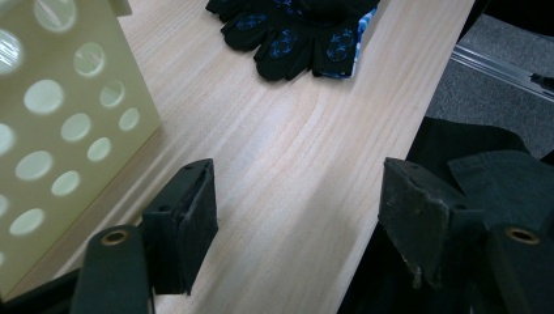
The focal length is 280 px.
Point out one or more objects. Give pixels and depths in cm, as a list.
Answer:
- yellow perforated basket (59,123): 7.9 cm

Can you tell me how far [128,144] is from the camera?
114 mm

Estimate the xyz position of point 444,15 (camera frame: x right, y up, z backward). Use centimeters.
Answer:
(10.7, 9.1, -18.0)

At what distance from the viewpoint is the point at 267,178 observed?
0.123 m

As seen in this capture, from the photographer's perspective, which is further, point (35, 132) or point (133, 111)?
point (133, 111)

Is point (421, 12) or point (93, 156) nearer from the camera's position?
point (93, 156)

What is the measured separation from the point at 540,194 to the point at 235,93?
0.241 m

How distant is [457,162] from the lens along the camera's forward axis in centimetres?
23.0

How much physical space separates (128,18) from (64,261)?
0.128 m

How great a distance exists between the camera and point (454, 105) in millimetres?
1003

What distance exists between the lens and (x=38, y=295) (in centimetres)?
5.6

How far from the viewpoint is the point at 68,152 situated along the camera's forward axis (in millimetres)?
87

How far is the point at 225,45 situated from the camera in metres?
0.154

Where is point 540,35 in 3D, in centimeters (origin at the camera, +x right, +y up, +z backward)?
(111.8, 51.5, -120.1)

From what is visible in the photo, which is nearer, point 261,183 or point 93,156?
point 93,156

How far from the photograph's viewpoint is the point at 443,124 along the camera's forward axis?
0.885 ft

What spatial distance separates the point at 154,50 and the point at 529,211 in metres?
0.277

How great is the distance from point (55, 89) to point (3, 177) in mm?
26
